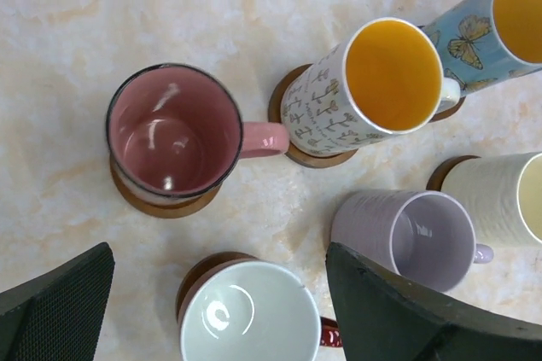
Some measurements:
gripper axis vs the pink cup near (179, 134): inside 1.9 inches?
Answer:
No
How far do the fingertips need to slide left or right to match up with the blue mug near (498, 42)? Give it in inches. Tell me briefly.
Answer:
8.9 inches right, more or less.
